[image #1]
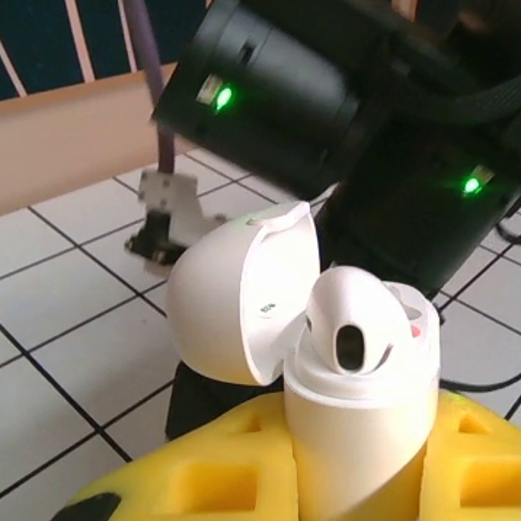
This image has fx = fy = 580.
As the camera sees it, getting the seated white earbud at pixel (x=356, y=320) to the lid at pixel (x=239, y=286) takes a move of 1.5 centimetres left, 0.4 centimetres up and 0.1 centimetres forward.
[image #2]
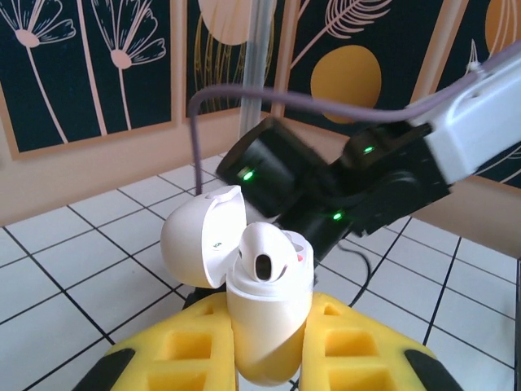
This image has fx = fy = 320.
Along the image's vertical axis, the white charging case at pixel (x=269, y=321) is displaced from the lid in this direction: down.
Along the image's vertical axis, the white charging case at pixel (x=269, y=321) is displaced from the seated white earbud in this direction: down.
